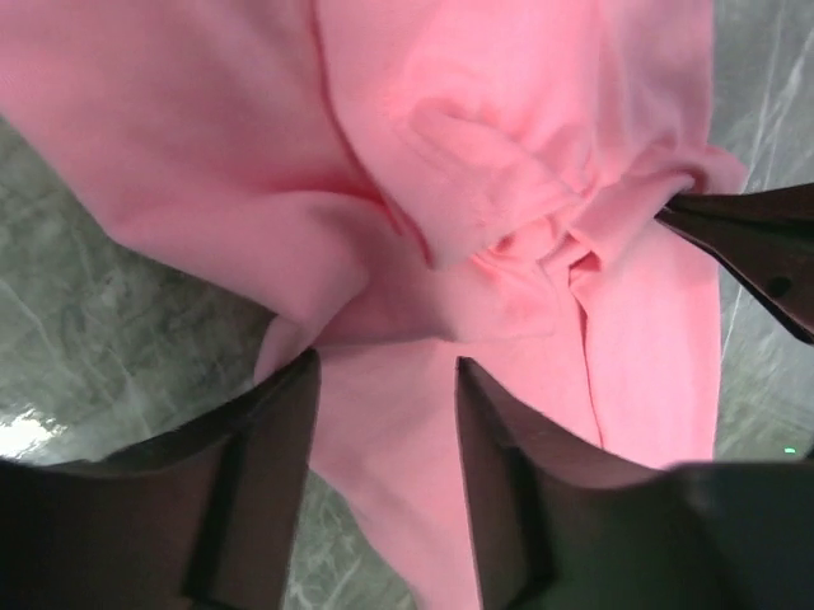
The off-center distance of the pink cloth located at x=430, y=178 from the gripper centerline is 0.5 in right.
